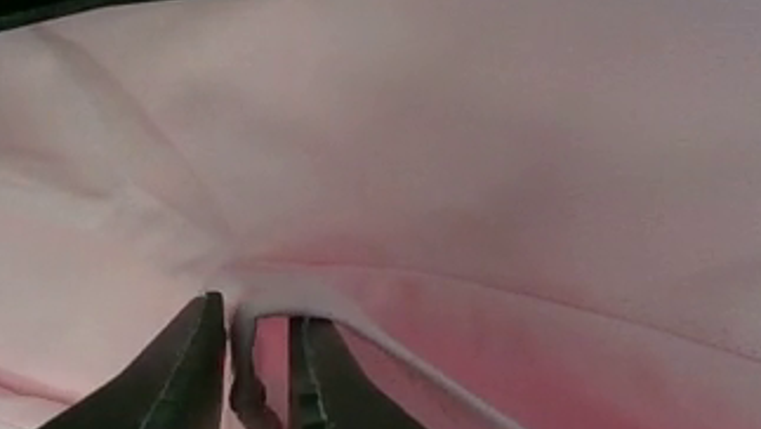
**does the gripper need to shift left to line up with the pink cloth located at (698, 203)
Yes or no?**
No.

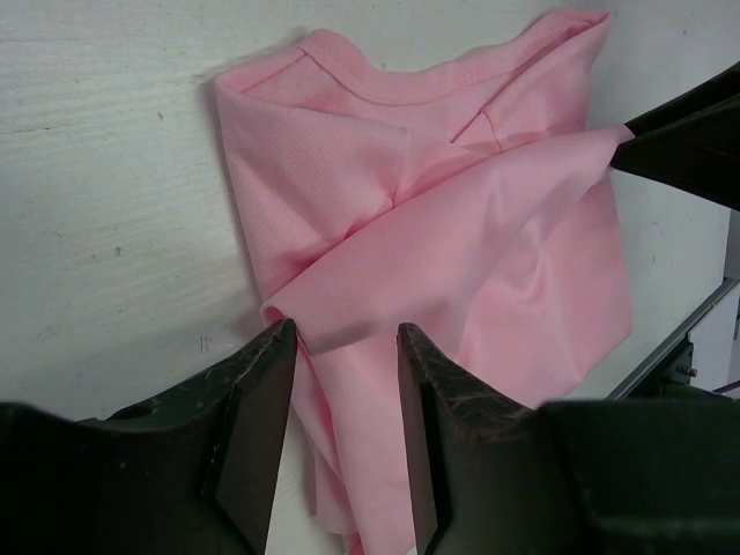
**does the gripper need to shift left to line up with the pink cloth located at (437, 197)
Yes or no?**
No.

